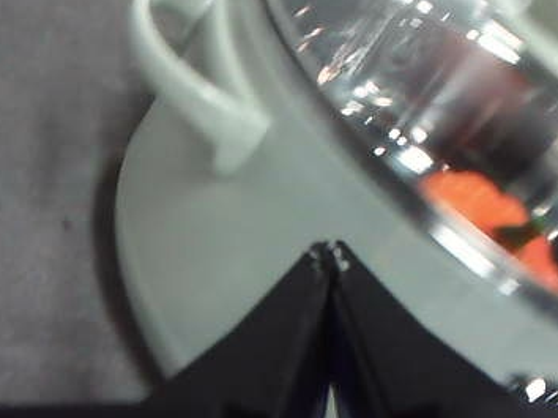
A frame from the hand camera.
Seen from the camera, does reaching the steamer at column 286, row 231 from its left put the hand between the pumpkin at column 484, row 207 and the steamer at column 286, row 231?
=> No
Which thirds line could the pumpkin at column 484, row 207 reach without crossing the centre of the frame: right or left?
=> Right
